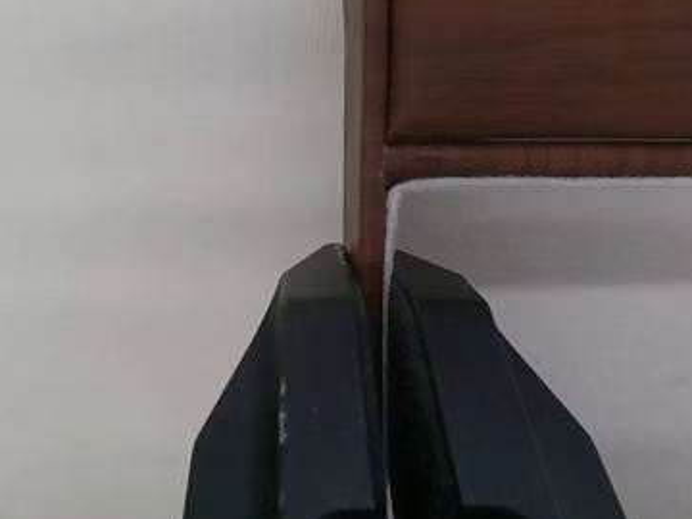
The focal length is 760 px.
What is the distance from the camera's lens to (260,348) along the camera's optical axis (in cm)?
7.5

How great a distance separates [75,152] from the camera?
0.194 meters

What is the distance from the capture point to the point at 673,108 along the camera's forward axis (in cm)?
8.0

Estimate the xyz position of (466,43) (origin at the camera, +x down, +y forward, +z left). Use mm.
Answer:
(-22, 77, -12)

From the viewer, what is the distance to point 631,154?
0.260ft

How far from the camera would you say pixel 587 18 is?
78 mm

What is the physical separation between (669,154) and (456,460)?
41 millimetres

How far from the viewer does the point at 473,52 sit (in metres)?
0.077

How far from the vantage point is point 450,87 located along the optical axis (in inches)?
3.05

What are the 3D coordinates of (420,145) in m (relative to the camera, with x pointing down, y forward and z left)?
(-0.012, 0.077, -0.008)

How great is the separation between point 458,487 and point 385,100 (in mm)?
38

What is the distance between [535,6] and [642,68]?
0.043 feet

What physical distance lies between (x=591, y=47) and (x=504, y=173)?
1.6 cm

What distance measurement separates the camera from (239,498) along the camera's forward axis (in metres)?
0.063

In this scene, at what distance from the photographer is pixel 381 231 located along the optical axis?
0.260 feet

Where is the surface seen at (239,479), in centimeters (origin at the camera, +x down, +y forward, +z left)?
(1.8, 6.4, 0.9)
